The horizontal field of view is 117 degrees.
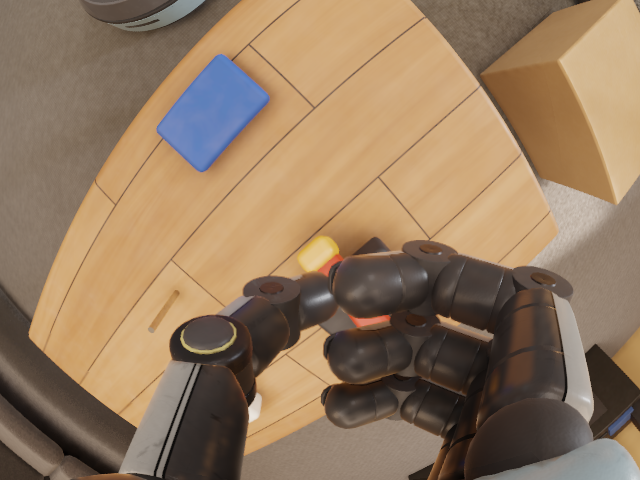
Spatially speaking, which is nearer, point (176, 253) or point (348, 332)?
point (348, 332)

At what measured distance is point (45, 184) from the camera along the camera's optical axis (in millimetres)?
1111

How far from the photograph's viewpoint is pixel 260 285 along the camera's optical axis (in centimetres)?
13.6

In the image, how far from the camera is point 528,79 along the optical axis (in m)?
0.77

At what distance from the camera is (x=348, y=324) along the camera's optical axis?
38.8 cm

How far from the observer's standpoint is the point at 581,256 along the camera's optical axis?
1347 millimetres

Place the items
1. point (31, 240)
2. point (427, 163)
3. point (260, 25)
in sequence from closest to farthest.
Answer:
point (260, 25) < point (427, 163) < point (31, 240)

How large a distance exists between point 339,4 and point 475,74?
1004 millimetres

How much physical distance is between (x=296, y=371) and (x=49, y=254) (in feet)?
5.24

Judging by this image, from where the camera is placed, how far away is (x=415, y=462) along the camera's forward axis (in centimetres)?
195.0

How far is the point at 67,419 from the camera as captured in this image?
124.2 centimetres

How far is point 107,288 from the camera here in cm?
44.5

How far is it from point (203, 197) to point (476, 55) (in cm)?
120.4

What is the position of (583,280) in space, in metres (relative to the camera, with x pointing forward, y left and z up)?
(1.407, -1.587, -0.244)

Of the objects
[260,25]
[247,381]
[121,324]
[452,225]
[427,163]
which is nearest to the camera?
[247,381]

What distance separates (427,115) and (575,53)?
72.7cm

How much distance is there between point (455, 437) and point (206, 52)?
0.43 meters

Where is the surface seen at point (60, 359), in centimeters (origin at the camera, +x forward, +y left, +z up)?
(51.1, 59.9, -27.6)

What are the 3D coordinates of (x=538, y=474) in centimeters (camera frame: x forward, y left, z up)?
(2.6, -2.9, -3.1)

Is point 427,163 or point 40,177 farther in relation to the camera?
point 40,177

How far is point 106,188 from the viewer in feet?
1.27

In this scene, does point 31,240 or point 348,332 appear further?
point 31,240

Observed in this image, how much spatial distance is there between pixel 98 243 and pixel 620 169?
1419 mm
